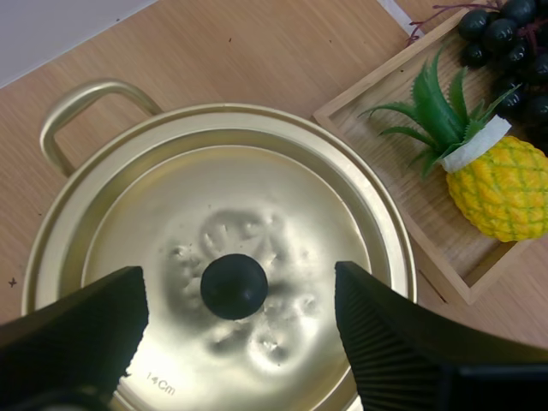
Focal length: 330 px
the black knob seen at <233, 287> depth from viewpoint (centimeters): 12
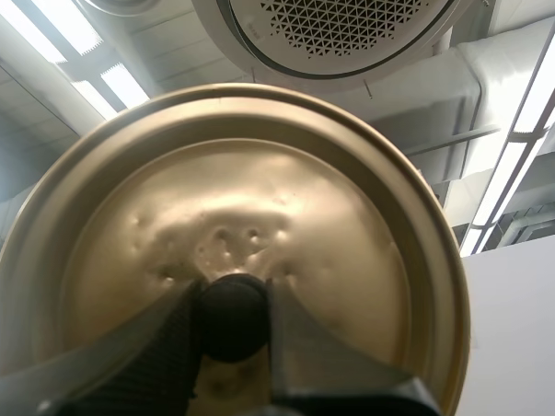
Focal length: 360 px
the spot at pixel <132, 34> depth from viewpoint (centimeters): 206
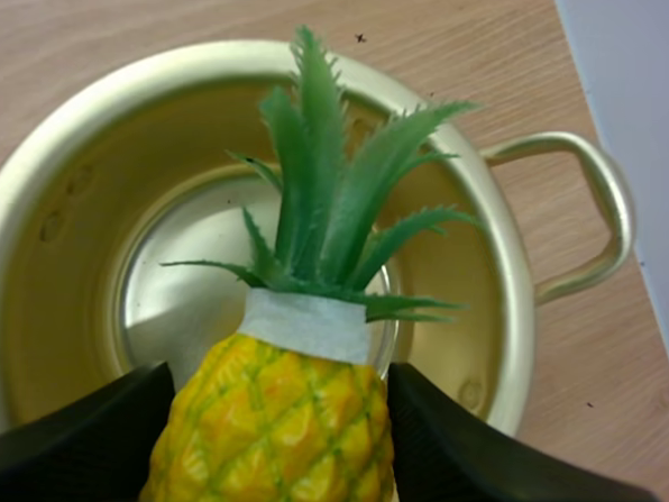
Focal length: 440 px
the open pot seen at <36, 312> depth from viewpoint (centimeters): 13
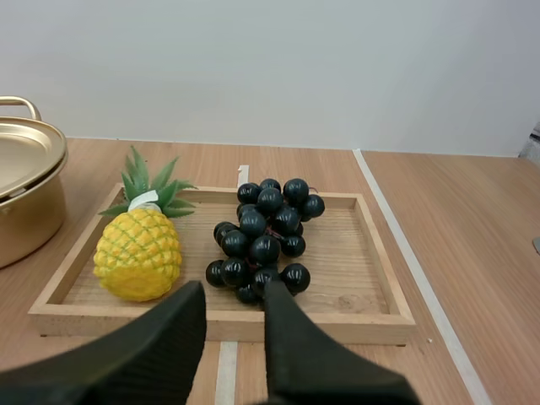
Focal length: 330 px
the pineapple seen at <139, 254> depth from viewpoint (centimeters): 21
